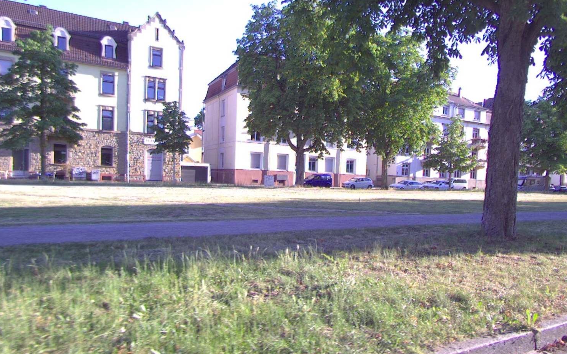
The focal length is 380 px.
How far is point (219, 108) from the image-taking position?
50456mm

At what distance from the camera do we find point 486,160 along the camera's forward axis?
8.39 metres

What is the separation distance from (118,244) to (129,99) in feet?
122

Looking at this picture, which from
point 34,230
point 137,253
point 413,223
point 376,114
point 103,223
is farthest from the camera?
point 376,114

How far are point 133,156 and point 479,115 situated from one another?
56.8m

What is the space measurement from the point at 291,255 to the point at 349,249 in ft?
4.06

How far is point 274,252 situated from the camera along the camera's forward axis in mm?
6313

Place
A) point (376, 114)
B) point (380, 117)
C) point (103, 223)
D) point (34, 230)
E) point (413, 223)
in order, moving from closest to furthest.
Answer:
1. point (34, 230)
2. point (103, 223)
3. point (413, 223)
4. point (380, 117)
5. point (376, 114)

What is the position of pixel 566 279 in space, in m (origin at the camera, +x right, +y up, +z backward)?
(4.18, -1.45, -5.50)

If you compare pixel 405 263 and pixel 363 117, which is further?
pixel 363 117

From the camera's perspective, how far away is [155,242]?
6.69 metres

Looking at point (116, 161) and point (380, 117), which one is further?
point (116, 161)

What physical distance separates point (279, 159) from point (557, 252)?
42.1m

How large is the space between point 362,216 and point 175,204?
6804mm

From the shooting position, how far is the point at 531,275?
5.50 meters

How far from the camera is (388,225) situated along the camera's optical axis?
9494 millimetres

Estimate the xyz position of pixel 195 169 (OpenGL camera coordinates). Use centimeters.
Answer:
(-1015, 80, -4406)

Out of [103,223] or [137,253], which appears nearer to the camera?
[137,253]

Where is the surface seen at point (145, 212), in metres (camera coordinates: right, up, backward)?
(-4.24, -1.04, -11.65)

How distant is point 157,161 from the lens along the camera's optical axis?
41.6 metres

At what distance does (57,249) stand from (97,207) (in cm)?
649

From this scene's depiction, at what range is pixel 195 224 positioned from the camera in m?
9.00

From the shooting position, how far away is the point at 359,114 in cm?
3484
